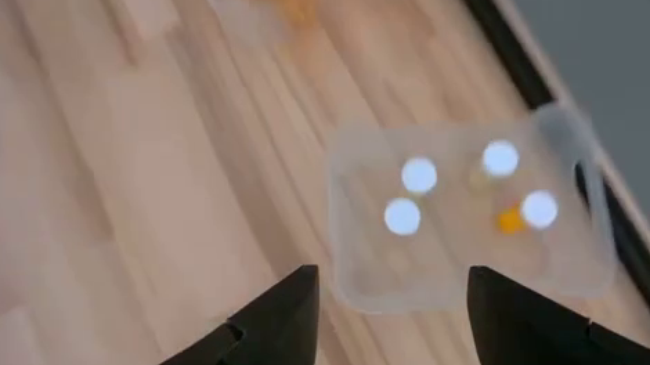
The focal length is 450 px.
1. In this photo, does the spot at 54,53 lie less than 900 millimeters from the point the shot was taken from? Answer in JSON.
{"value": true}
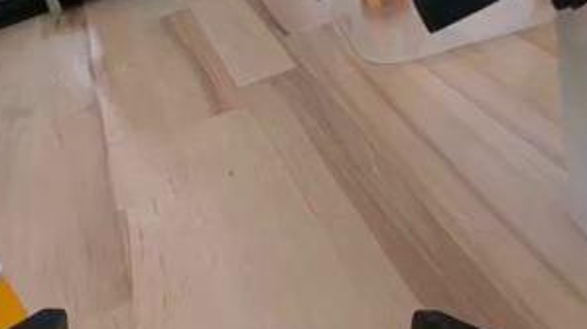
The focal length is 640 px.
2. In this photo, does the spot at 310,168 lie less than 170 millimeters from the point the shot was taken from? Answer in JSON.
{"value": false}
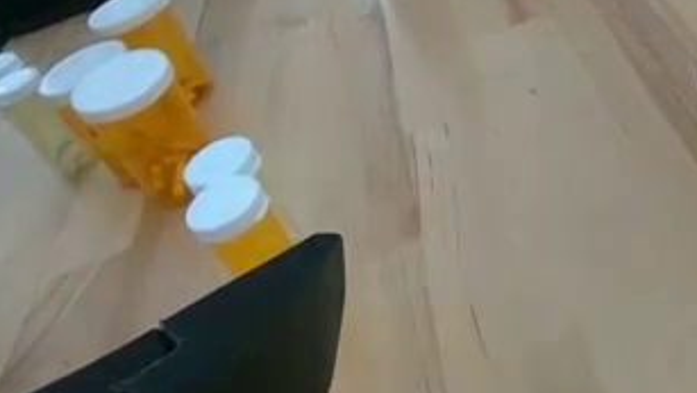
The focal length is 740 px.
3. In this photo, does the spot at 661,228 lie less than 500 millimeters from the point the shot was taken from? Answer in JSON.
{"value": true}
